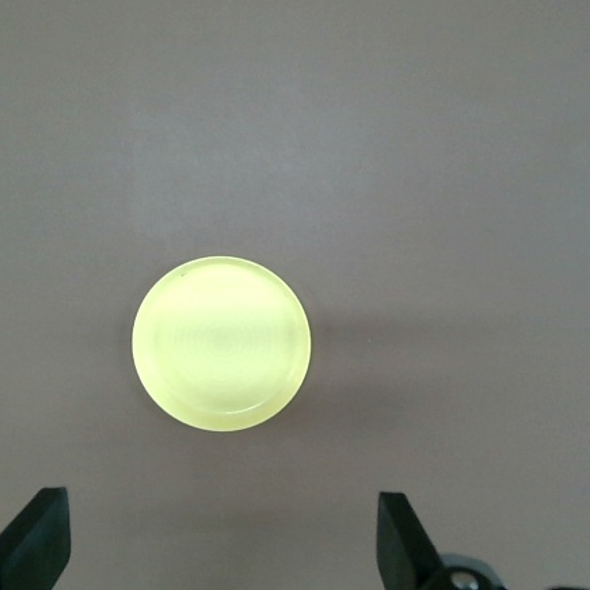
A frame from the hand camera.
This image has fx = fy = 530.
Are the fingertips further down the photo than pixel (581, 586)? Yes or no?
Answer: no
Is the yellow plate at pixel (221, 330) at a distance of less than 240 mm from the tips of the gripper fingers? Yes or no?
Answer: no
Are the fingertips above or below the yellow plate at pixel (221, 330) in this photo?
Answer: below
